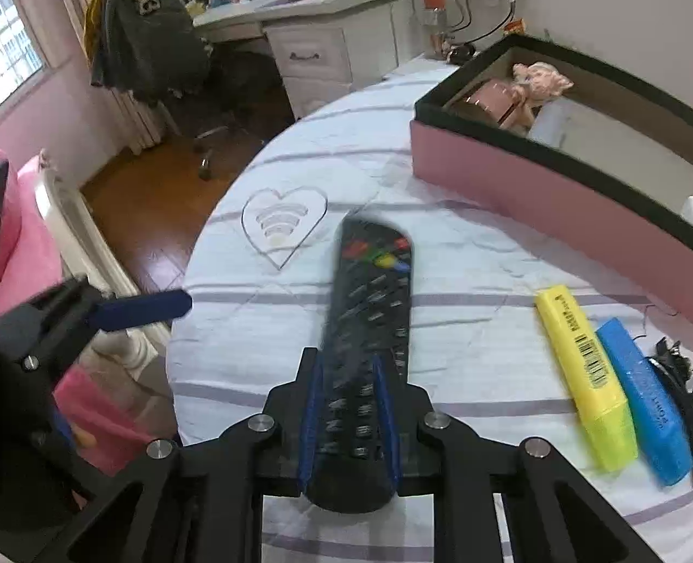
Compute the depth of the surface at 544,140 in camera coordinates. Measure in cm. ~20.2 centimetres
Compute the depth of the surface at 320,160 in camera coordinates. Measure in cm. ~25.0 centimetres
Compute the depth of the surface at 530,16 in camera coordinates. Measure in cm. ~70.9 centimetres
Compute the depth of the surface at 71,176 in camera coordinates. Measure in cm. ~165.0 centimetres
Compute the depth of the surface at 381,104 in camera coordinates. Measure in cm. ~28.9 centimetres
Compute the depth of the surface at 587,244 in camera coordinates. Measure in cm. ~16.6 centimetres
